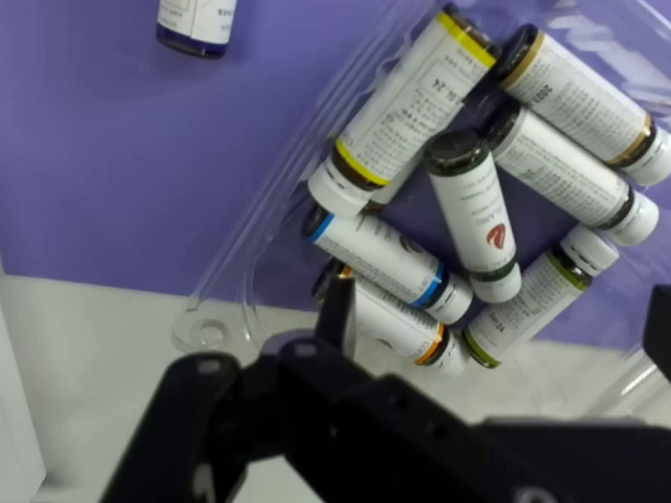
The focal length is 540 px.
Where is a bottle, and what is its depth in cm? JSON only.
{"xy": [565, 268], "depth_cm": 23.2}
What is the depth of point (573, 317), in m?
0.268
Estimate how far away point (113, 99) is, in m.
0.218
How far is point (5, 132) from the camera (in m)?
0.224
